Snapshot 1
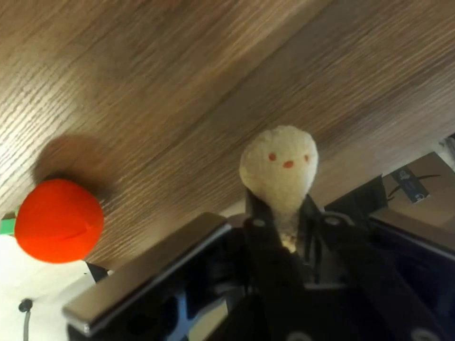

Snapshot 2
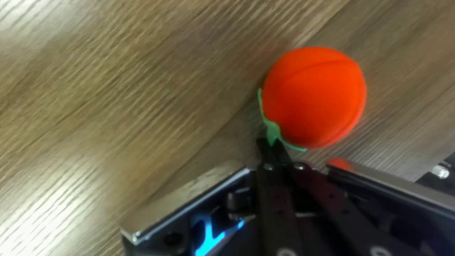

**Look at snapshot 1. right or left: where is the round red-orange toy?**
left

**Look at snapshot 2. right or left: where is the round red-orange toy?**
right

